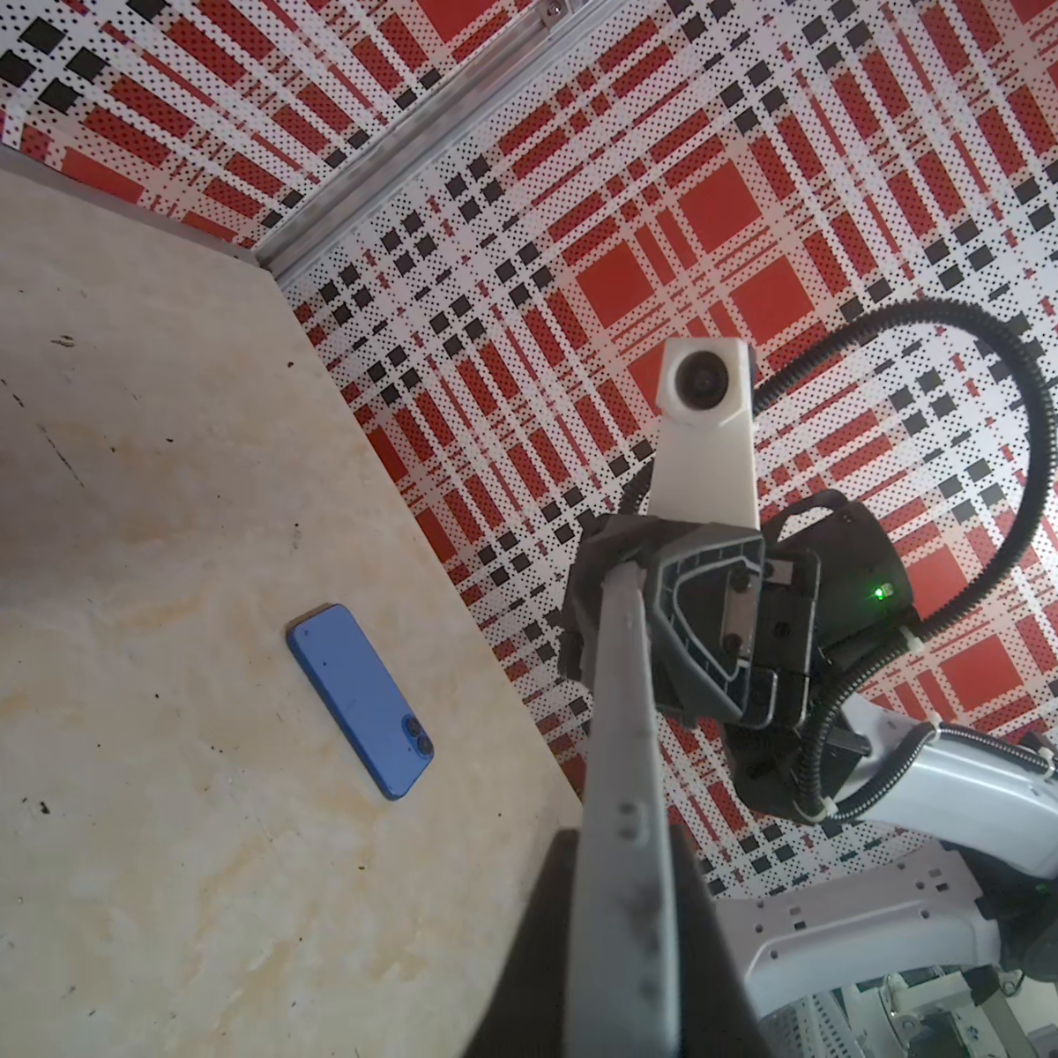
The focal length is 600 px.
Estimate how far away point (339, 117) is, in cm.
62.3
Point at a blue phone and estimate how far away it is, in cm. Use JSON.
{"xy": [362, 703], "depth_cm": 46.3}
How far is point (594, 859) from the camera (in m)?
0.07
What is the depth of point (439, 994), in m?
0.40
